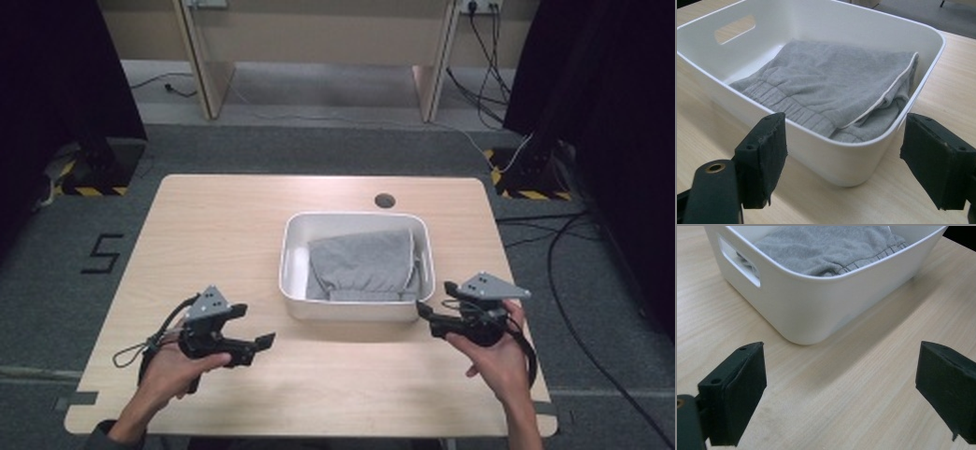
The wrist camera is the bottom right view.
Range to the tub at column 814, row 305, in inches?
roughly 6.4 inches

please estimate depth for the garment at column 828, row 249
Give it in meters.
roughly 0.293 meters

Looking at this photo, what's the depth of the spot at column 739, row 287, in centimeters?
roughly 23.0 centimeters

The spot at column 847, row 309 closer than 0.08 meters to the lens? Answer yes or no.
no

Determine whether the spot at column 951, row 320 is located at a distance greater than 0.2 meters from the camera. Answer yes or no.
yes

